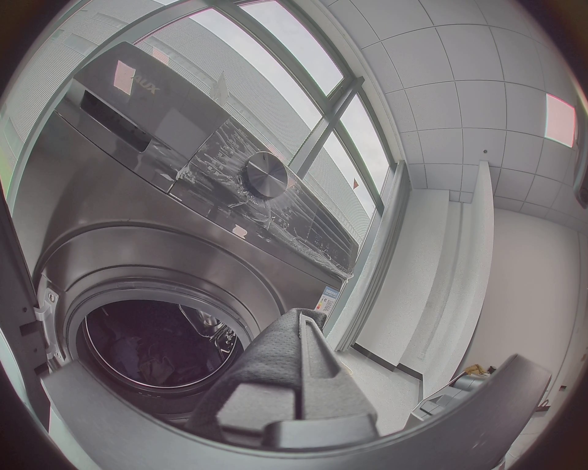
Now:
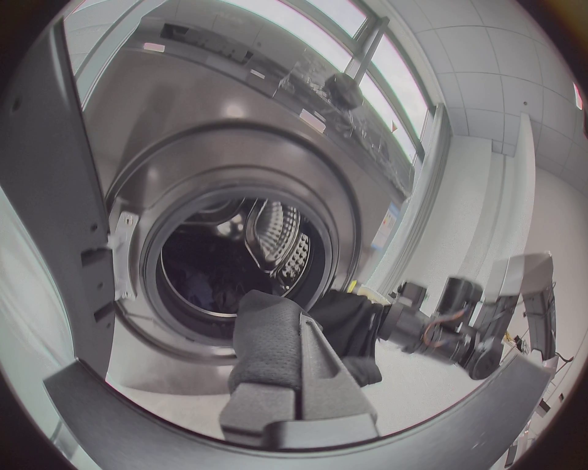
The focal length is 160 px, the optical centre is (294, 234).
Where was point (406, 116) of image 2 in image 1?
[367, 174]
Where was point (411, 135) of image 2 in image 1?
[371, 191]
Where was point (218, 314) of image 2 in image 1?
[144, 383]
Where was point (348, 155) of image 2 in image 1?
[265, 250]
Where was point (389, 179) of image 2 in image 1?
[322, 265]
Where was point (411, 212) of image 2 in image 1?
[369, 265]
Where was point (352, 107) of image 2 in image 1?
[269, 198]
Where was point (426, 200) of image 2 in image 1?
[385, 253]
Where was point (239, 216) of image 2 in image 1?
hidden
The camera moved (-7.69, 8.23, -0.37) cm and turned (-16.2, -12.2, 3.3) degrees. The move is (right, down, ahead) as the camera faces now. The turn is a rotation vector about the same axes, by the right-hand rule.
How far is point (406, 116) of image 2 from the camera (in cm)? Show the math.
Match in image 1: (367, 174)
Lens distortion: too large to triangulate
Estimated depth ≈ 128.9 cm
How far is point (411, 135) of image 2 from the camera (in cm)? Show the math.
Match in image 1: (371, 191)
Lens distortion: too large to triangulate
Estimated depth ≈ 144.8 cm
